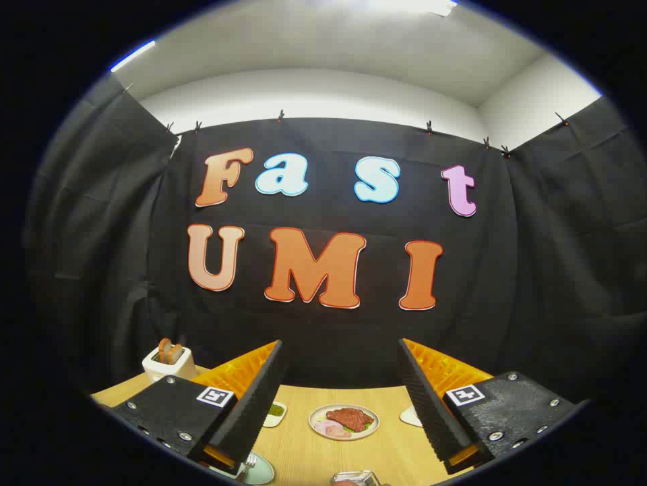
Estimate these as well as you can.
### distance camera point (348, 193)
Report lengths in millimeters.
857 mm.

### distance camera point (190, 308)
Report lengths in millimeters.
814 mm.

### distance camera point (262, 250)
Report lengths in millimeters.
828 mm.

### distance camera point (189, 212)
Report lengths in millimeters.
877 mm.

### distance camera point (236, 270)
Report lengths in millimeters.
823 mm.

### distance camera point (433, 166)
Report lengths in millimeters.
882 mm.

